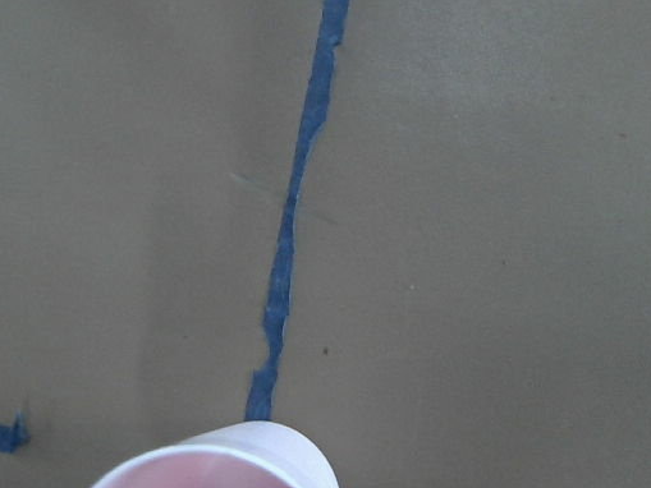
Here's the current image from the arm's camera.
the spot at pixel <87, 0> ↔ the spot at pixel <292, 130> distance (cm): 11.0
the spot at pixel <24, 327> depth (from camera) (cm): 23.7
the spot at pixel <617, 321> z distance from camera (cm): 22.2
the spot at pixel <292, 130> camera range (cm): 23.8
